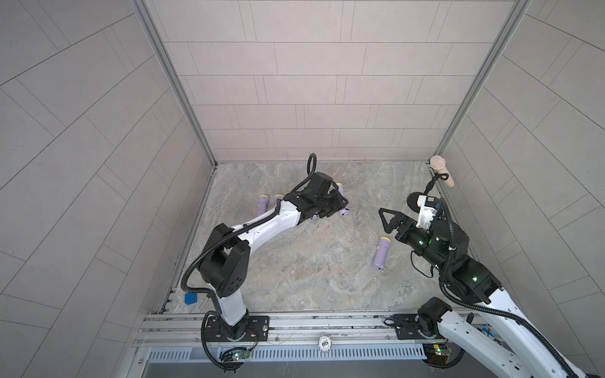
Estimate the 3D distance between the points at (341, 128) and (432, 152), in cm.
50.3
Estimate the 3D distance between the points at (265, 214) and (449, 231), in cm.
39.7
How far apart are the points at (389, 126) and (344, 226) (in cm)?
51.8
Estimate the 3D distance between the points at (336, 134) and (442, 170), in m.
0.498
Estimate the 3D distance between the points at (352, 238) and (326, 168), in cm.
39.7
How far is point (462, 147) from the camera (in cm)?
102.8
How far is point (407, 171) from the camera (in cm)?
117.6
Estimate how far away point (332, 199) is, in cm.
75.5
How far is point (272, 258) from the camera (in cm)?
88.4
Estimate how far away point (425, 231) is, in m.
0.599
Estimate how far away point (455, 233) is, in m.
0.462
